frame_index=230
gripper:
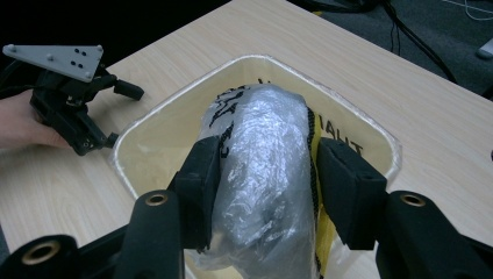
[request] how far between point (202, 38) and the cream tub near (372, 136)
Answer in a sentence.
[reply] The estimated distance from the cream tub near (372, 136) to point (202, 38) is 15.3 inches.
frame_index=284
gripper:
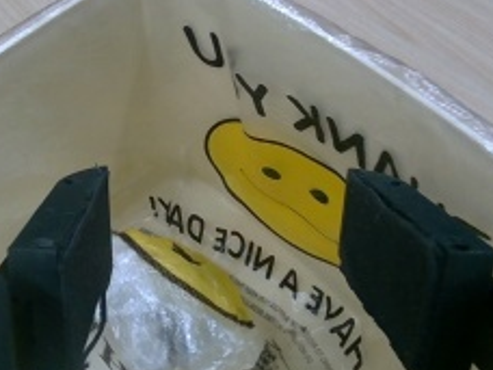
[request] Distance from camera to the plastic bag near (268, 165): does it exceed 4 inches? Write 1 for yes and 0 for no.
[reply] 1
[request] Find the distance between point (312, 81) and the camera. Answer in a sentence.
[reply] As far as I can tell, point (312, 81) is 5.8 inches from the camera.
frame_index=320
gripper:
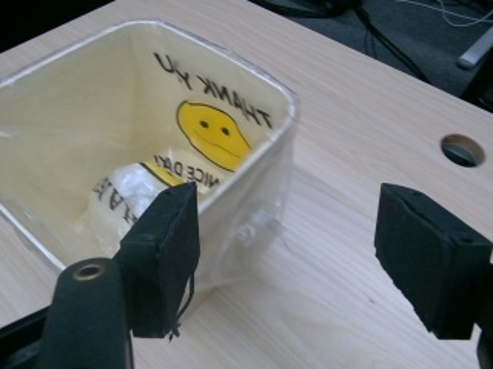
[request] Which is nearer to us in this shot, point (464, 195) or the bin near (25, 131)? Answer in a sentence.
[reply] Measured from the camera, the closer of point (464, 195) and the bin near (25, 131) is the bin near (25, 131).
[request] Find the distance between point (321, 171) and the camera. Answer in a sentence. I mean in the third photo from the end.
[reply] Looking through the camera, point (321, 171) is about 3.7 inches away.
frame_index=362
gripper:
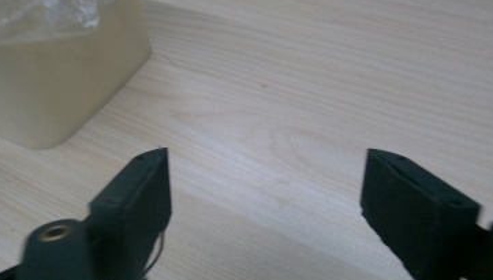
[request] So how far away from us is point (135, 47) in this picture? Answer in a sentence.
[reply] From where the picture was taken, point (135, 47) is about 9.7 inches away.
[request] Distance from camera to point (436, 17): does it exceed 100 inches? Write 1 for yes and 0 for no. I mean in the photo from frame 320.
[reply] 0
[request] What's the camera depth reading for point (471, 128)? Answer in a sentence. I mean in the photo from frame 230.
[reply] The image puts point (471, 128) at a depth of 13.5 inches.
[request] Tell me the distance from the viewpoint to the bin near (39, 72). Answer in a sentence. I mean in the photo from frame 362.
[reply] Along the camera's viewing axis, the bin near (39, 72) is 6.9 inches out.
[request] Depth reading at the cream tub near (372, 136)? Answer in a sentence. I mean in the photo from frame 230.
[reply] From the lens, the cream tub near (372, 136) is about 7.2 inches away.
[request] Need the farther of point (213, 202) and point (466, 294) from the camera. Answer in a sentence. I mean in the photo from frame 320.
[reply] Of the pair point (213, 202) and point (466, 294), the one farther out is point (213, 202).
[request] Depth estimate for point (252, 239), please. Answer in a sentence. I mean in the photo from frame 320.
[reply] The image puts point (252, 239) at a depth of 8.2 inches.
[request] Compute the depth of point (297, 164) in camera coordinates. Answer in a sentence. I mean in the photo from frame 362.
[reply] Point (297, 164) is at a depth of 8.0 inches.
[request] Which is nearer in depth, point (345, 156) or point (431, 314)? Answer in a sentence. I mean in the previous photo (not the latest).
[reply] Point (345, 156) and point (431, 314) differ in depth, and the closer of them is point (431, 314).
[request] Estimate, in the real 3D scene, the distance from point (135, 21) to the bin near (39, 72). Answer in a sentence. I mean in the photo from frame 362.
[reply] A string stretched from point (135, 21) to the bin near (39, 72) would measure 3.6 inches.
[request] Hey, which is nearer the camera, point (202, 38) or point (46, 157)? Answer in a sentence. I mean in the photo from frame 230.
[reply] Weighing point (202, 38) against point (46, 157) for camera distance, the nearer is point (46, 157).
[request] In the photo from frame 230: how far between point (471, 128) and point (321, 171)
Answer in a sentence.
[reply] Point (471, 128) and point (321, 171) are 14.7 inches apart.
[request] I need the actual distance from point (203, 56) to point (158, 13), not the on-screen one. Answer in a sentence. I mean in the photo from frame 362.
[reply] The distance of point (203, 56) from point (158, 13) is about 3.6 inches.
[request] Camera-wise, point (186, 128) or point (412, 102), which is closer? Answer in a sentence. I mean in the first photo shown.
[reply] Of point (186, 128) and point (412, 102), the shallower in depth is point (186, 128).
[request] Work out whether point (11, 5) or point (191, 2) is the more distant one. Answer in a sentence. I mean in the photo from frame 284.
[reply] Depth comparison of point (11, 5) and point (191, 2): the farther is point (11, 5).
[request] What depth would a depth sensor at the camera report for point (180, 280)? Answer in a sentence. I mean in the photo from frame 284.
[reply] From where the picture was taken, point (180, 280) is about 7.9 inches away.
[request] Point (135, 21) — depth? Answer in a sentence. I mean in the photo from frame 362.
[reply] Along the camera's viewing axis, point (135, 21) is 9.3 inches out.
